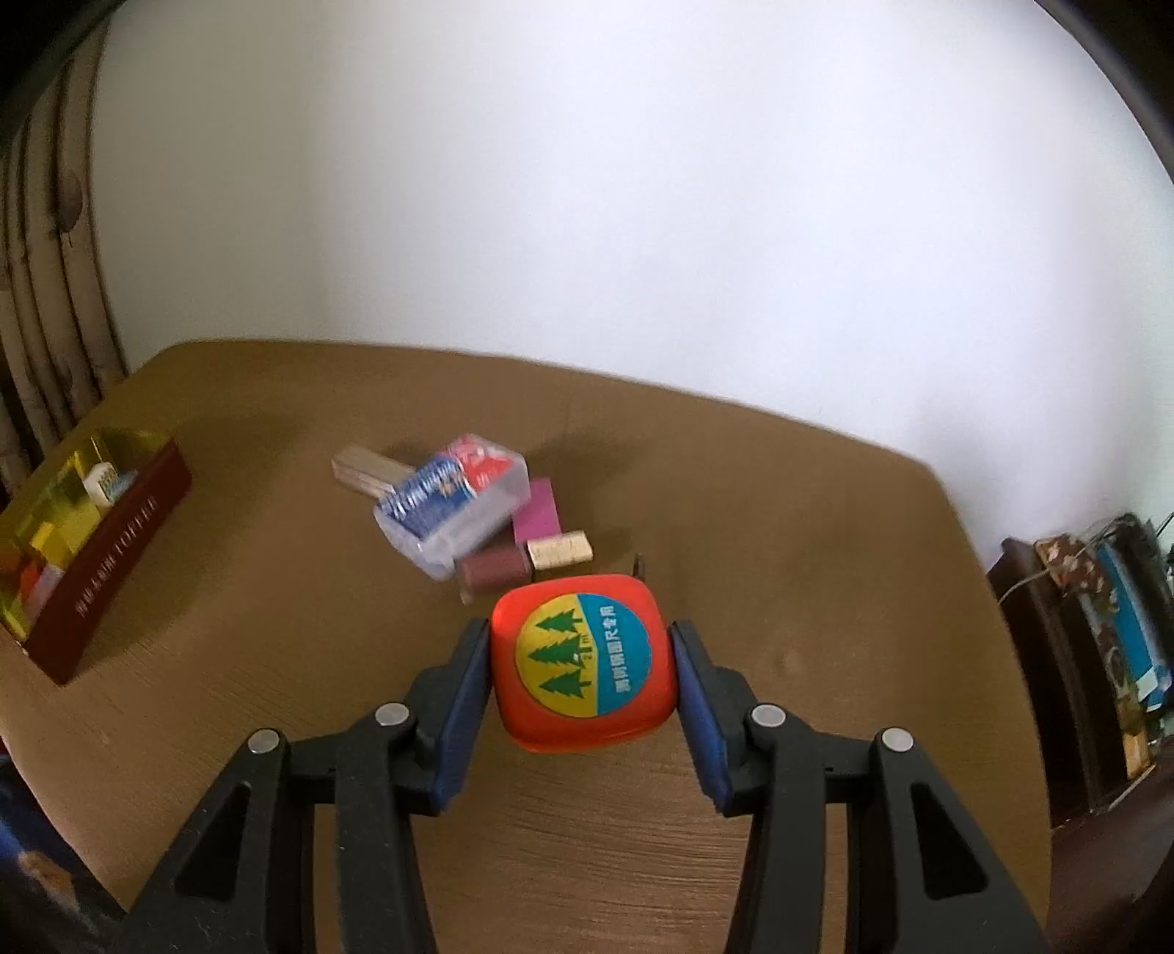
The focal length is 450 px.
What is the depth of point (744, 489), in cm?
37.0
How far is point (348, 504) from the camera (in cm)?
30.6
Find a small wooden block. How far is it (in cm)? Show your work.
Position in the image: (561, 550)
Edges: (530, 558), (590, 544)
Size in the image = √((590 − 530)² + (558 − 544)²) = 62 px
True size ≈ 3.9 cm
Distance = focal length × true size / size in the image = 450 × 3.9 / 62 = 28.3 cm
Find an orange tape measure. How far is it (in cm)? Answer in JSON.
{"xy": [582, 664], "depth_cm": 10.0}
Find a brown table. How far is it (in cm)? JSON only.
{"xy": [770, 514], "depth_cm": 35.1}
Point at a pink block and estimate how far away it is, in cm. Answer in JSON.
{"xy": [539, 516], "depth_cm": 30.3}
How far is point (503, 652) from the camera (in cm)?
10.4
